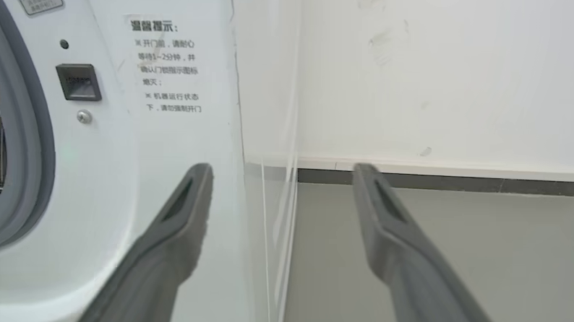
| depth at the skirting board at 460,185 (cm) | 87.6 |
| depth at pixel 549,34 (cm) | 68.5 |
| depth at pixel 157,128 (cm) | 19.4 |
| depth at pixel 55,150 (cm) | 23.7 |
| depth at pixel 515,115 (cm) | 77.4 |
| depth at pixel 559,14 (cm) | 66.4 |
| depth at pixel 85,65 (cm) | 19.8 |
